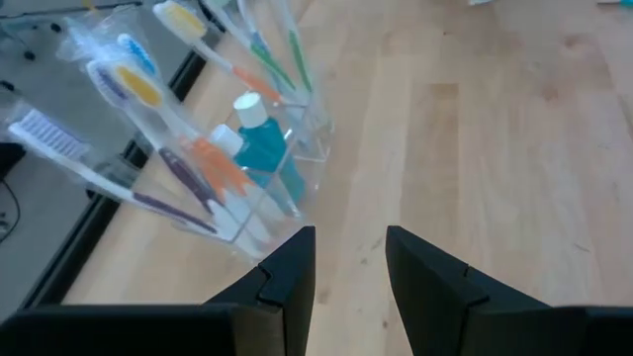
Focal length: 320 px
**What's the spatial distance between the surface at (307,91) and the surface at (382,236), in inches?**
They're about 5.8 in apart.

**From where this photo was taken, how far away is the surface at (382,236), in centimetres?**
26.9 cm from the camera.

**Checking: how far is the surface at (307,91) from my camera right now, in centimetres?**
Depth: 29.4 cm.

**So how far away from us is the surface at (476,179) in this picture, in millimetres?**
279 mm from the camera.

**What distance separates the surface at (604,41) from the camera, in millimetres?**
Somewhere near 334 mm.

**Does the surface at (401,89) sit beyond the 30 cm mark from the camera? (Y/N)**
Y

